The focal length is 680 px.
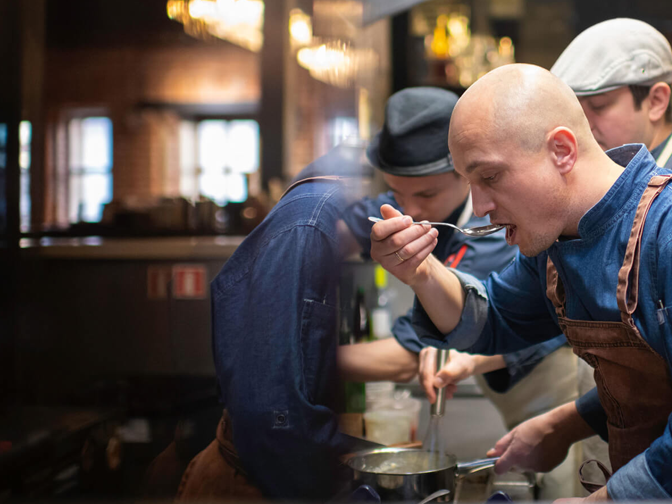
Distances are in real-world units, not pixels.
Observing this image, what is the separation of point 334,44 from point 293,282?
241 mm

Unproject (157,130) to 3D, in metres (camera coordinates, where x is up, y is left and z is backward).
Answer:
(0.20, 0.29, -1.12)

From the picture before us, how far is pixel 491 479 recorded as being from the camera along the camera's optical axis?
1.20 meters

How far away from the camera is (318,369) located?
644mm

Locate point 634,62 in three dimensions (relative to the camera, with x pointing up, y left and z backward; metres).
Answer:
(0.33, -0.52, -1.17)

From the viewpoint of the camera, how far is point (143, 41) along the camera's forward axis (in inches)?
24.1

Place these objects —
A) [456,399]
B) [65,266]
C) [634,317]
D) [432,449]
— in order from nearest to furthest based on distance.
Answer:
[65,266]
[634,317]
[432,449]
[456,399]

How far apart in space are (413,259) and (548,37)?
16.2 ft

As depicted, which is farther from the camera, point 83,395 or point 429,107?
point 429,107

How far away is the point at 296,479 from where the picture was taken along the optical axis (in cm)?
61

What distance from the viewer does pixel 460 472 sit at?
111 cm

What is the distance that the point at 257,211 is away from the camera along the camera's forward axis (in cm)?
65

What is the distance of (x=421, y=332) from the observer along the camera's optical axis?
1098 millimetres

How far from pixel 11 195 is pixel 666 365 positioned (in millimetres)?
739

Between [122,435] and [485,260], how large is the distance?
92 cm

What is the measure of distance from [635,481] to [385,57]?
328 cm

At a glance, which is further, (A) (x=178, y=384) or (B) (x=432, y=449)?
(B) (x=432, y=449)

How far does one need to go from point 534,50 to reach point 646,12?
119cm

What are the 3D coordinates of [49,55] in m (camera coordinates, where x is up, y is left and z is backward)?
(0.15, 0.22, -0.54)

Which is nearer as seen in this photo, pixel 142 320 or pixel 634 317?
pixel 142 320

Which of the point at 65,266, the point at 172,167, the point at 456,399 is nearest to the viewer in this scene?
the point at 65,266

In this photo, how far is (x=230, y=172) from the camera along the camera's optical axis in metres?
1.13

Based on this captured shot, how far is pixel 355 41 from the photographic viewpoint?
78cm
